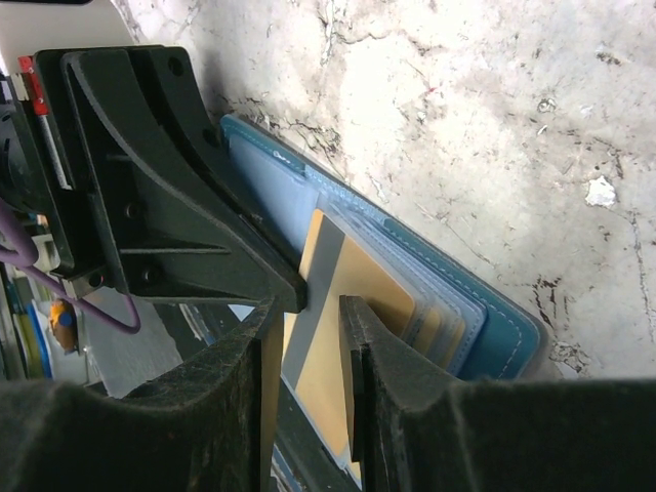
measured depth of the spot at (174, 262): 20 centimeters.
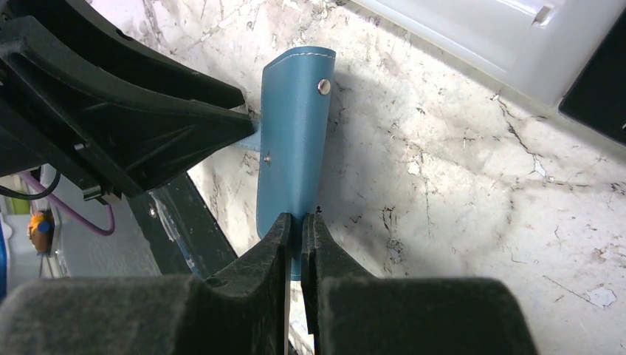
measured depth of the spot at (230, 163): 25 centimeters.
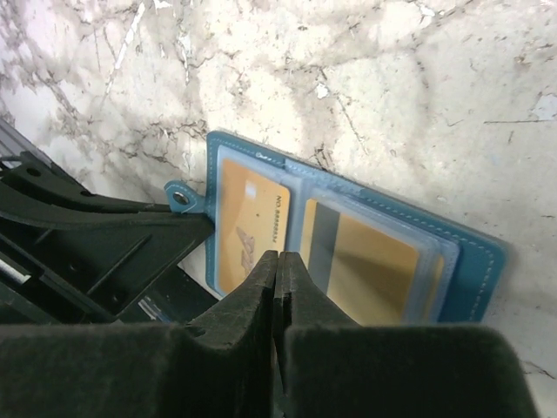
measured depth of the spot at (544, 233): 11 centimeters.
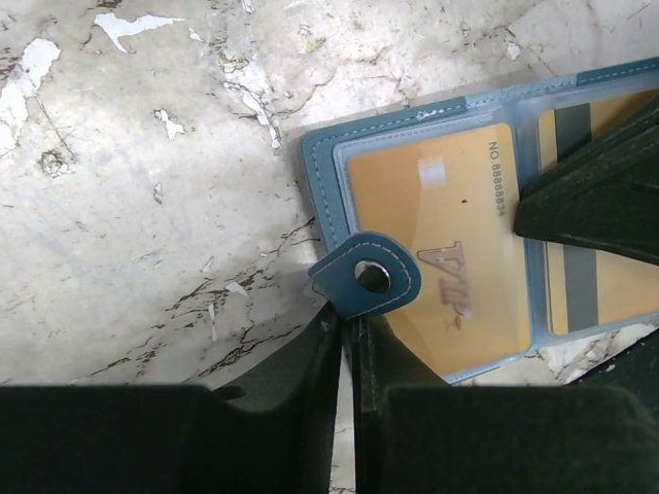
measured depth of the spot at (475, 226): 15 centimeters.
